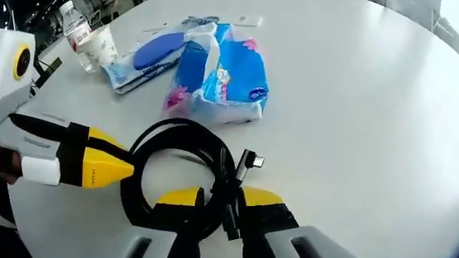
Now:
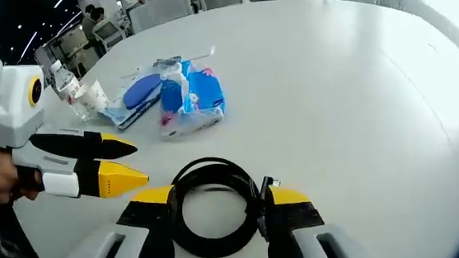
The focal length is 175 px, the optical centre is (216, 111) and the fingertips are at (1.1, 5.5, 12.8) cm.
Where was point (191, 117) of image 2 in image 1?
[211, 107]
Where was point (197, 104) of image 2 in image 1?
[225, 87]
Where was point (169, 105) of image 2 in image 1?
[184, 78]
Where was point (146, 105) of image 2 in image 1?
[157, 70]
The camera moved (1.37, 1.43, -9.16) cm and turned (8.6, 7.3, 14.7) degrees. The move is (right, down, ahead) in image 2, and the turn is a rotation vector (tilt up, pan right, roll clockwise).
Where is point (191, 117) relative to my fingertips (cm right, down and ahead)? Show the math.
In image 1: (211, 107)
Lens distortion: small
With the camera's turn undone = (211, 107) rotated by (-8.6, -7.3, -14.7) degrees = (191, 138)
Parallax in y = 138 − 117 = 21 px
Pixels from centre = 138 − 111 = 27 px
Depth = (focal length × move down − pixels from centre × move ahead) / parallax = (175 × 1.43 − 27 × (-9.16)) / 21 = (250.25 − (-247.32)) / 21 = 497.57 / 21 = 23.7 cm
Right of the camera = (x − centre x) × depth / focal length = (191 − 216) × 23.7 / 175 = -3.4 cm
Down from the camera = (y − centre y) × depth / focal length = (117 − 111) × 23.7 / 175 = 0.8 cm
Offset = (right, down, depth) − fingertips = (-3.4, 0.8, 23.7) − (1.1, 5.5, 12.8) = (-4.5, -4.7, 10.9) cm
Between the fingers? no
